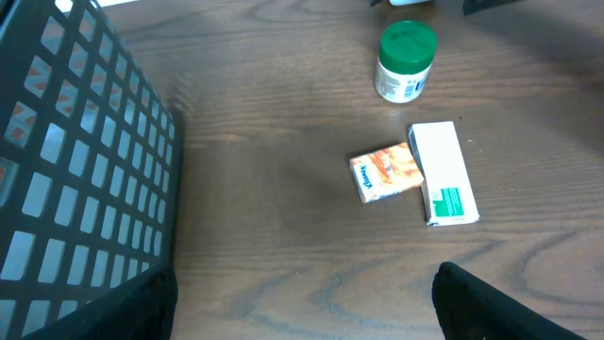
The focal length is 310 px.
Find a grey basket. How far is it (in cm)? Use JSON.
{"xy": [91, 144], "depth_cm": 23.7}
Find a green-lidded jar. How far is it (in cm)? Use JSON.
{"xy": [410, 39], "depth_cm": 36.6}
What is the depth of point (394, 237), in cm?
36.1
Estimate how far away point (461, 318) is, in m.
0.080
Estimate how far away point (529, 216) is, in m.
0.352
